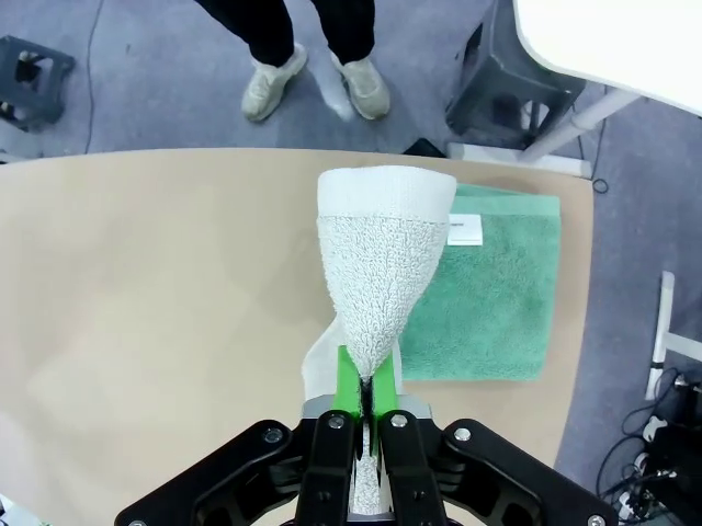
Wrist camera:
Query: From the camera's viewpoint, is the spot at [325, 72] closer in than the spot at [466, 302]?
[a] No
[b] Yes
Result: [a]
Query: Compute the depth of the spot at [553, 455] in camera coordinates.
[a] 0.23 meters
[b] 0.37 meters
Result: [b]
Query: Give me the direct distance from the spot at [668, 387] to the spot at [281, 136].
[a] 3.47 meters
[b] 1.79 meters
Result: [b]
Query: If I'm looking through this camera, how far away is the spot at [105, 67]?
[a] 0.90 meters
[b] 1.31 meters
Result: [b]
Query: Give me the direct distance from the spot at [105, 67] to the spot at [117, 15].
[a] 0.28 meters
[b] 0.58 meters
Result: [a]
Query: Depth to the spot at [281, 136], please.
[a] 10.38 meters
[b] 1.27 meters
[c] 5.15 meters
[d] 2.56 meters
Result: [b]
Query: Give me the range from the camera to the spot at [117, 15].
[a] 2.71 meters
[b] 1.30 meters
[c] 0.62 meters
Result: [b]
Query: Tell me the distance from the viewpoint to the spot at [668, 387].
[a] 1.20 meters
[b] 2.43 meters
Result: [a]
